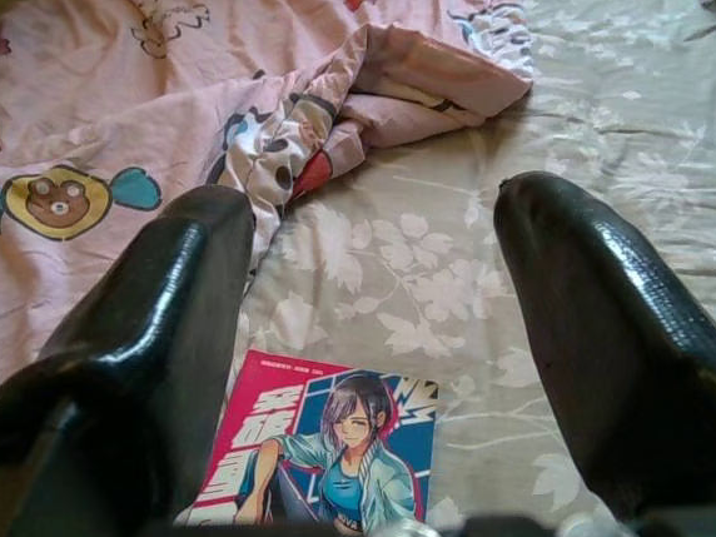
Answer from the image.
[request] So how far away from us is the magazine at 328,453 in this picture, in mm? Just the number.
[reply] 344
[request] From this vantage point, how far off is point 627,158, in mm? Just the number.
[reply] 560
[request] Need depth of point 220,502 from the camera. In mm, please. Just the number.
[reply] 325
[request] closer one? point 284,262 / point 456,34
[reply] point 284,262
